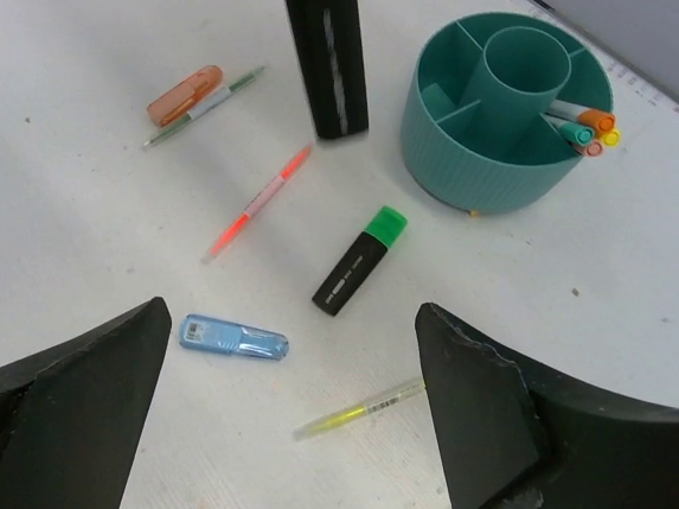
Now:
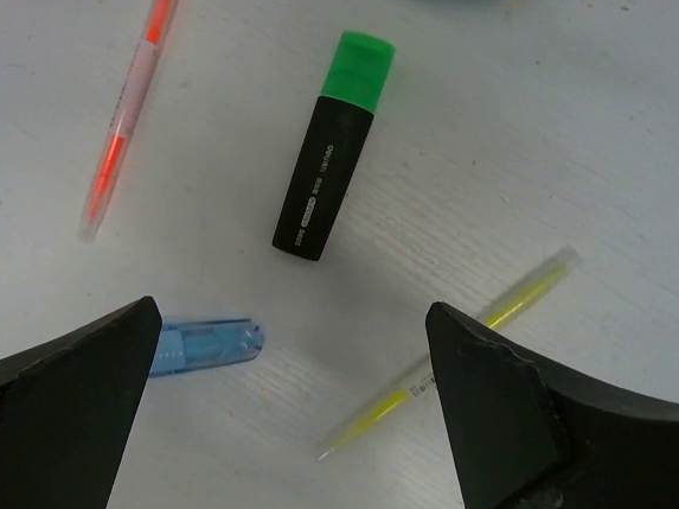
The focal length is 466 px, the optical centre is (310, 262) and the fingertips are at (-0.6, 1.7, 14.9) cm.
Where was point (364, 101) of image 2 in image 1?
[385, 241]
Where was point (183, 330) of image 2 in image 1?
[243, 328]
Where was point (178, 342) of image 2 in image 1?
[238, 334]
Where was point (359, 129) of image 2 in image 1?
[378, 254]
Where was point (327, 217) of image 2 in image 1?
[347, 294]
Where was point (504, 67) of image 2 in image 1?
[461, 250]
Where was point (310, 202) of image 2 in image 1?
[341, 281]
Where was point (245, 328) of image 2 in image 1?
[280, 340]
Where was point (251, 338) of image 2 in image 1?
[281, 348]
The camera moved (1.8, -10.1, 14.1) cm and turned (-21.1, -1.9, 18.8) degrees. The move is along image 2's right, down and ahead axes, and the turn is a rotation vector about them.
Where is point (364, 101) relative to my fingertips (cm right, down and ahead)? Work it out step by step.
In image 1: (385, 241)
Lens distortion: small
Without the rotation = (385, 241) rotated by (21.1, 1.9, -18.8) degrees = (367, 31)
Disparity in y = 31 − 101 = -70 px
Pixels from centre = 31 − 262 = -231 px
Depth = (focal length × move down − pixels from centre × move ahead) / disparity = (466 × (-10.1) − (-231) × 14.1) / (-70) = (-4706.6 − (-3257.1)) / (-70) = -1449.5 / (-70) = 20.7 cm
Right of the camera = (x − centre x) × depth / focal length = (364 − 310) × 20.7 / 466 = 2.4 cm
Down from the camera = (y − centre y) × depth / focal length = (101 − 262) × 20.7 / 466 = -7.2 cm
From the fingertips = (right, down, depth) − fingertips = (2.4, -7.2, 20.7) − (-0.6, 1.7, 14.9) = (3.0, -8.9, 5.8) cm
Between the fingers? no
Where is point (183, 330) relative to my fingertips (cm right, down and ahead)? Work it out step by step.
In image 1: (243, 328)
Lens distortion: small
Without the rotation = (243, 328) rotated by (21.1, 1.9, -18.8) degrees = (255, 173)
Disparity in y = 173 − 330 = -157 px
Pixels from centre = 173 − 262 = -89 px
Depth = (focal length × move down − pixels from centre × move ahead) / disparity = (466 × (-10.1) − (-89) × 14.1) / (-157) = (-4706.6 − (-1254.9)) / (-157) = -3451.7 / (-157) = 22.0 cm
Right of the camera = (x − centre x) × depth / focal length = (183 − 310) × 22.0 / 466 = -6.0 cm
Down from the camera = (y − centre y) × depth / focal length = (330 − 262) × 22.0 / 466 = 3.2 cm
From the fingertips = (right, down, depth) − fingertips = (-6.0, 3.2, 22.0) − (-0.6, 1.7, 14.9) = (-5.4, 1.5, 7.1) cm
Between the fingers? no
